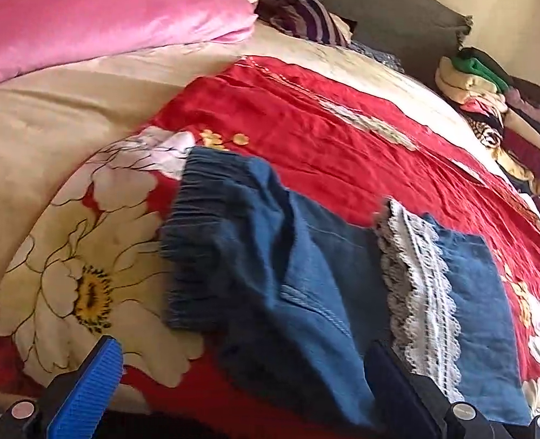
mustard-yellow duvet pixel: not visible
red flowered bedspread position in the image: (x=328, y=141)
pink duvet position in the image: (x=31, y=27)
